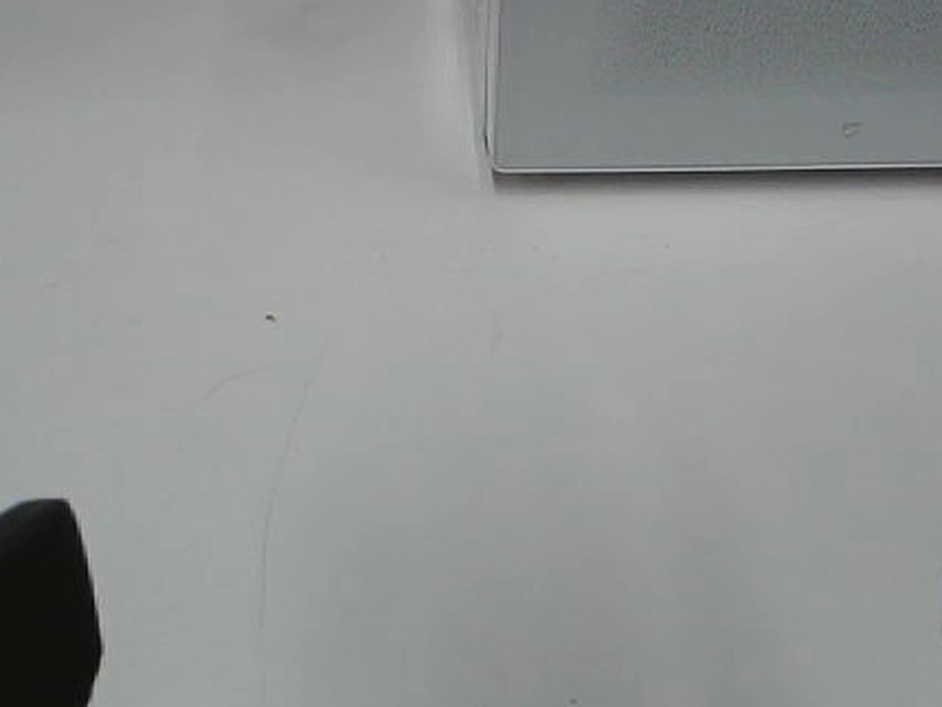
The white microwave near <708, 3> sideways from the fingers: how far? 0.085 m to the right
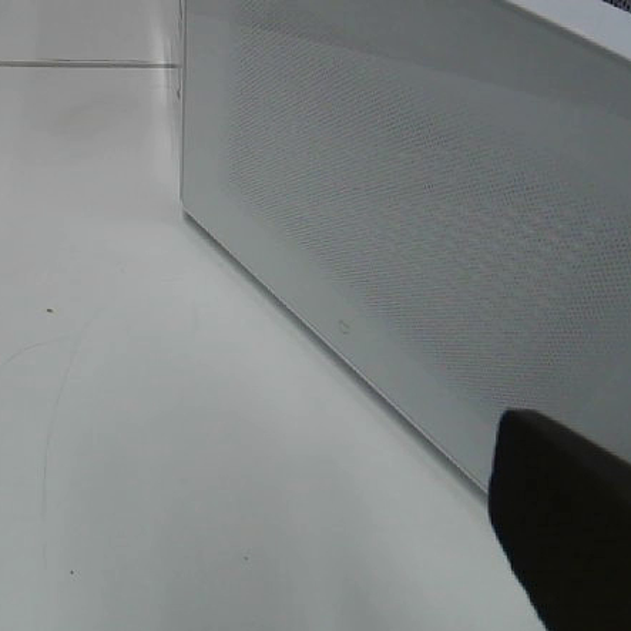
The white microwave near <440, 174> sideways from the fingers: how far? 0.106 m to the right
